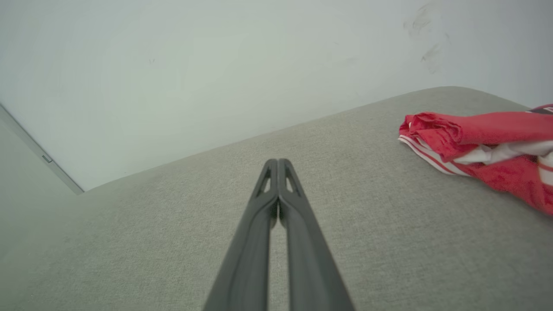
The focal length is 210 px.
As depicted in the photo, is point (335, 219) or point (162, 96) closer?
point (335, 219)

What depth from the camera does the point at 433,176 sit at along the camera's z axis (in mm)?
234

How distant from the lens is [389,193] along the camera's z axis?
23.5 cm

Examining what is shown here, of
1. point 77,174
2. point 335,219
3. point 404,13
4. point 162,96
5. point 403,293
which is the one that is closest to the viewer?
point 403,293

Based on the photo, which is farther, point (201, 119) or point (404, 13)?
point (201, 119)

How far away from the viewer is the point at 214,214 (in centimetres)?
29.6

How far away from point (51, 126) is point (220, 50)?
750 mm

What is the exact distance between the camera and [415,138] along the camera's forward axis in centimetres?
28.2

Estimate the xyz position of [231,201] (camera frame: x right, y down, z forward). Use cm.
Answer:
(-6.3, 7.1, 30.7)

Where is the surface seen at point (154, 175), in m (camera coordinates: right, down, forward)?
(-0.293, 0.055, 0.508)

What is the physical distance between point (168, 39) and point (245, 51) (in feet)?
0.727

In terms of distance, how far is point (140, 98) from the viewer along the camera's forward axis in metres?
0.687

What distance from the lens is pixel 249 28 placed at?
1.838 feet

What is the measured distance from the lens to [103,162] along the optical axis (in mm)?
845

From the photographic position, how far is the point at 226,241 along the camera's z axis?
249 mm

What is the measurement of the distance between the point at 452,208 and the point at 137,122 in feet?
2.823

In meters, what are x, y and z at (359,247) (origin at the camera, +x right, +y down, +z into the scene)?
(0.080, 0.089, 0.197)

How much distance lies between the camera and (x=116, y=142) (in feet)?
2.578

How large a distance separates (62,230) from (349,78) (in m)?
0.776

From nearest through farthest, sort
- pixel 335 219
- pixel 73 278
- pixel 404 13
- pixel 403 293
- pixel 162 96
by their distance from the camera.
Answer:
1. pixel 403 293
2. pixel 335 219
3. pixel 73 278
4. pixel 404 13
5. pixel 162 96

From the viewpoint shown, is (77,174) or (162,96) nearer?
(162,96)

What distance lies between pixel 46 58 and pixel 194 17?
529mm

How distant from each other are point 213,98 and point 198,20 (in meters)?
0.212
